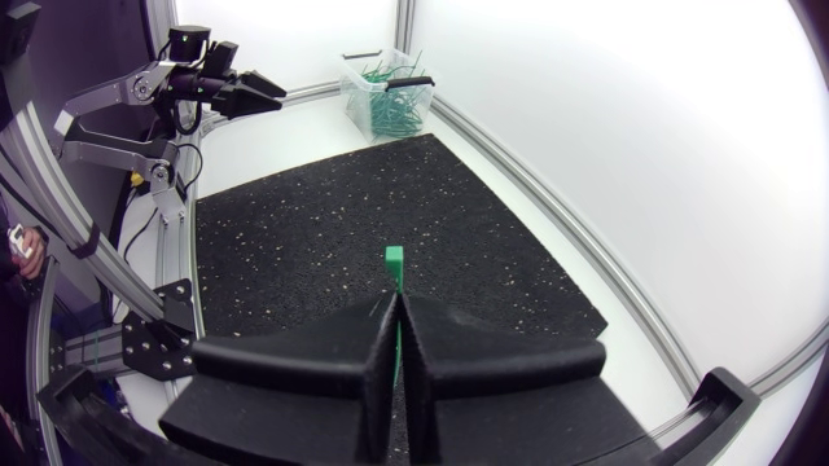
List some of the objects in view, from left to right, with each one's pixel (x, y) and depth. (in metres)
- black speckled mat: [292, 249]; 0.466 m
- clear plastic bin: [387, 93]; 0.595 m

